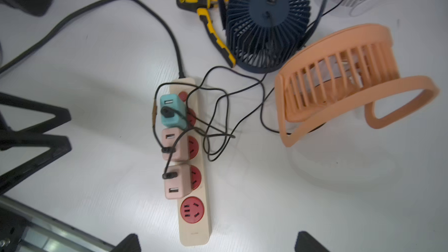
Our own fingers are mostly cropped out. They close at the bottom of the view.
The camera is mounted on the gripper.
**Question:** how far is the hand from the plug seen at (177,184) at the finger tips
Roughly is fine.
**Answer:** 13 cm.

